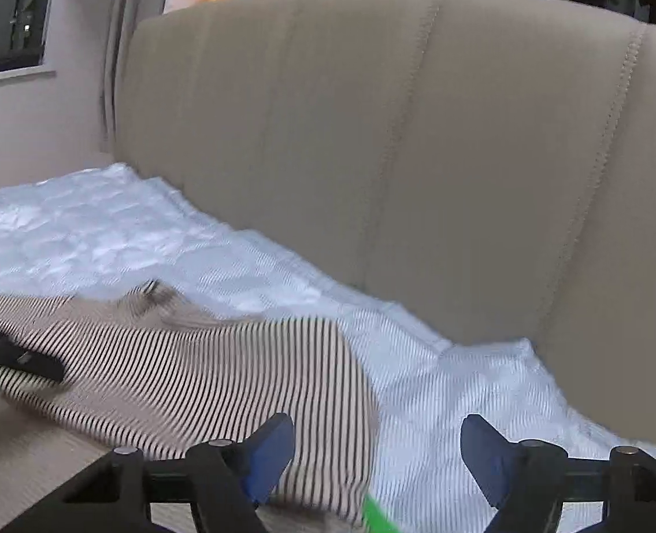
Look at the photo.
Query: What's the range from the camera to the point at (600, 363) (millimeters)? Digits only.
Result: 274
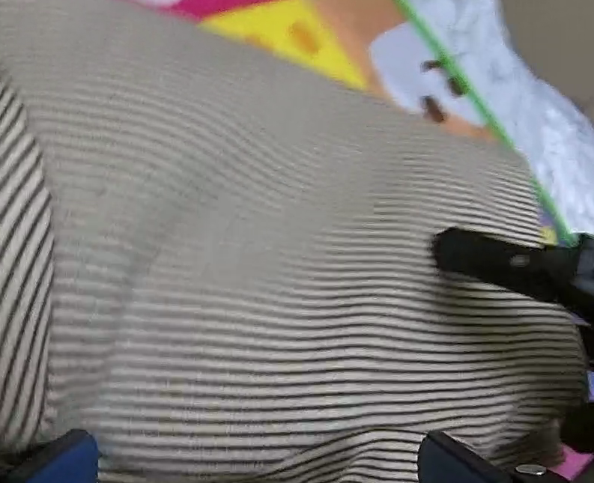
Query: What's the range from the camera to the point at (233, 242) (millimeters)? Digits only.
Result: 159
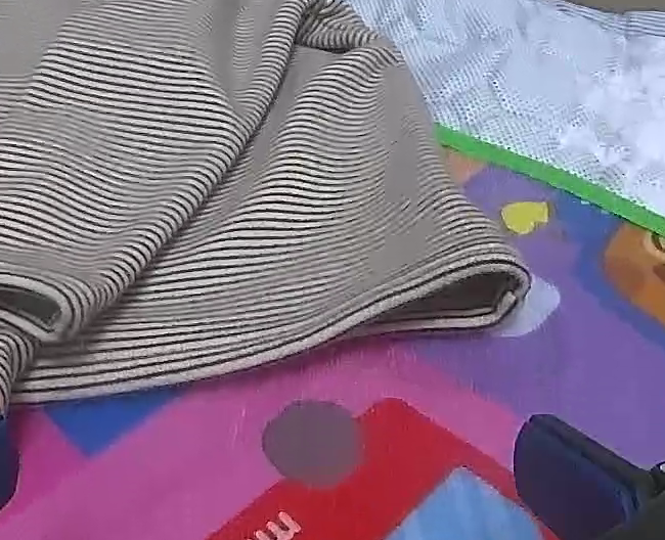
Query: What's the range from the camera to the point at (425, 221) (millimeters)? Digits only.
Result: 269
